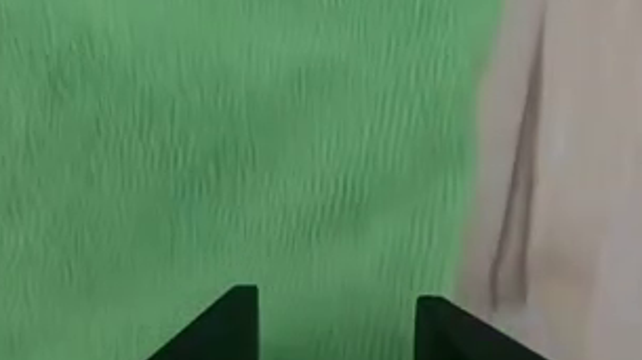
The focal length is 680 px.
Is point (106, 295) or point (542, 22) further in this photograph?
point (542, 22)

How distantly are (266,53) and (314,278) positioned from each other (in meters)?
0.049

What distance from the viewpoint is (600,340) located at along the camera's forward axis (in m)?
0.156

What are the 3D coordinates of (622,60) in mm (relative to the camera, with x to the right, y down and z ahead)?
(68, -27, 161)

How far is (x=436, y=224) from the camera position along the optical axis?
0.151 meters

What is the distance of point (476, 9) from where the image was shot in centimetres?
15.6

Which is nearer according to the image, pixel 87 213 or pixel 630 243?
pixel 87 213

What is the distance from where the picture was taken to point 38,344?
0.440ft

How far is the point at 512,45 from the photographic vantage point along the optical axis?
0.157 m

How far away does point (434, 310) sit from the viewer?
98mm

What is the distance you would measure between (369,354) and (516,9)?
8.4 cm

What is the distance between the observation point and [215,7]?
146mm

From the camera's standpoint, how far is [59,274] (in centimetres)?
13.6

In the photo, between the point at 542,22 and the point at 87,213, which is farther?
the point at 542,22

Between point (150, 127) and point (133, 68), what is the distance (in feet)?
0.042

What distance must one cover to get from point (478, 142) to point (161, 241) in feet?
0.238

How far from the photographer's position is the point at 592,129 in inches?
6.25

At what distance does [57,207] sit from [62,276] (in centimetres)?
1.4

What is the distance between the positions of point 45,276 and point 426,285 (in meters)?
0.081

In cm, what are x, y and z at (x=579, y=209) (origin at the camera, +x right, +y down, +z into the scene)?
(5.8, 0.7, 15.7)

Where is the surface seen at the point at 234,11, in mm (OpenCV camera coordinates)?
(-19, -36, 146)
